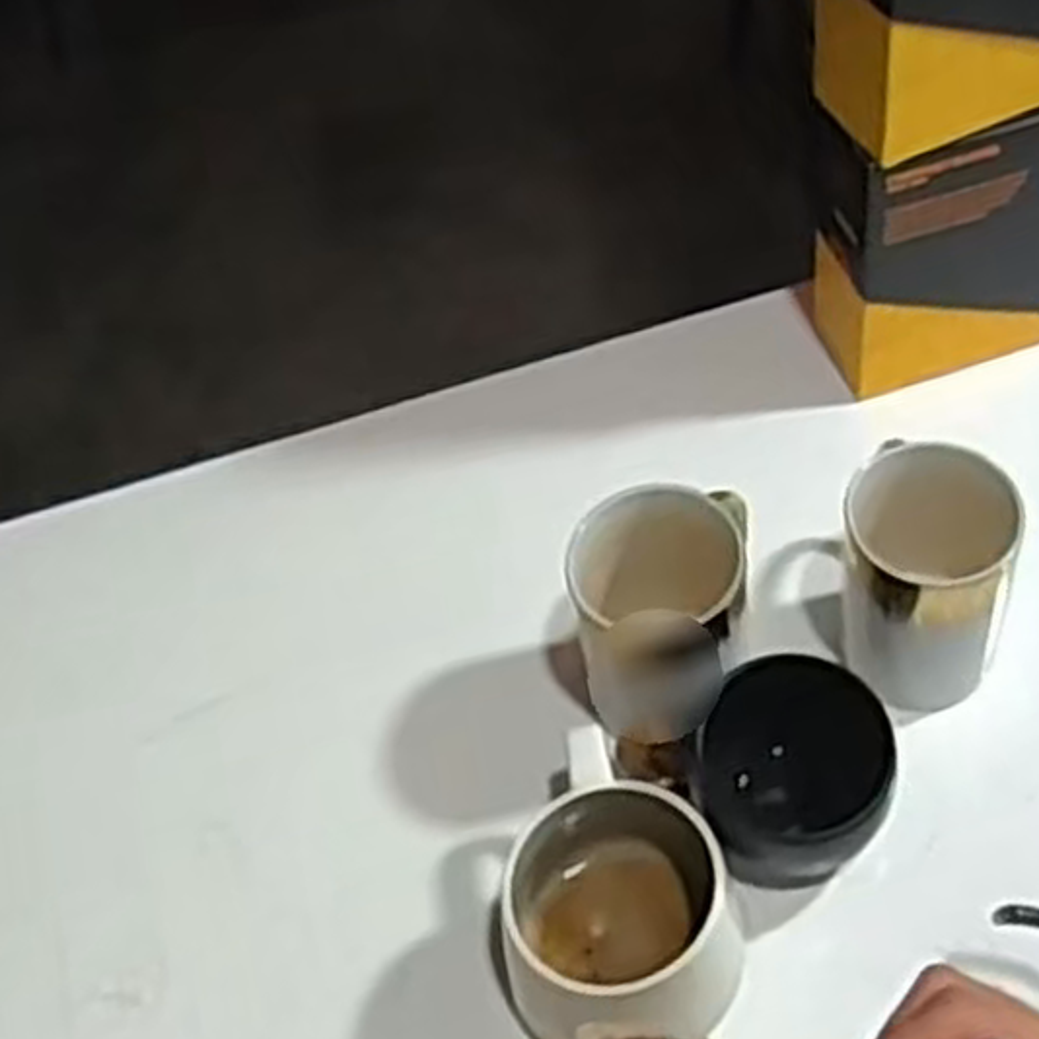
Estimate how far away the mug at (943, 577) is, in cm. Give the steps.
Edge pixels: (934, 443), (929, 714)
Actual span ≈ 11.5 cm
Apparent span = √((934 - 929)² + (714 - 443)²) = 271 px
Focal length ≈ 1440 px
Distance from the camera = focal length × actual span / apparent span = 1440 × 11.5 / 271 = 61.1 cm
